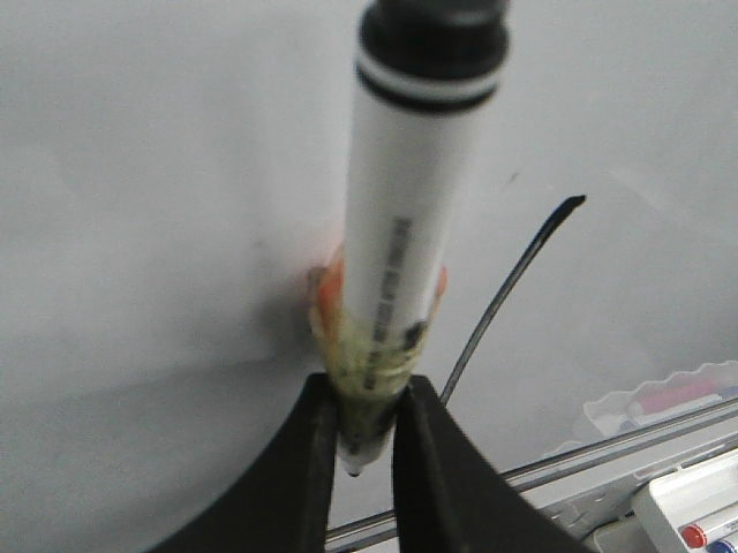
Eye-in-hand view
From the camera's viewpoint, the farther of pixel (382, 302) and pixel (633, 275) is pixel (633, 275).
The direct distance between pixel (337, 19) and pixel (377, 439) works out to 8 cm.
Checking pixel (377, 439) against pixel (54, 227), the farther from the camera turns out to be pixel (377, 439).
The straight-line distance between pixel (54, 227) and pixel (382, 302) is 5 cm.
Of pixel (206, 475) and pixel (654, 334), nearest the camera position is pixel (206, 475).
